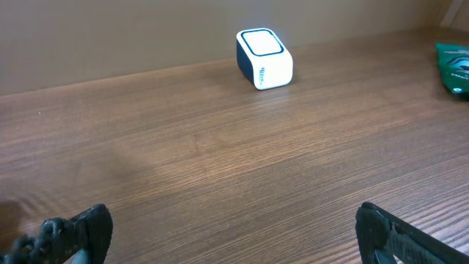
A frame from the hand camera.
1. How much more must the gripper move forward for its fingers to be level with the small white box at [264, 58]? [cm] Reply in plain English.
The gripper's remaining advance to be level with the small white box is 40.7 cm.
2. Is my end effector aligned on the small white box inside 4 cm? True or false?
false
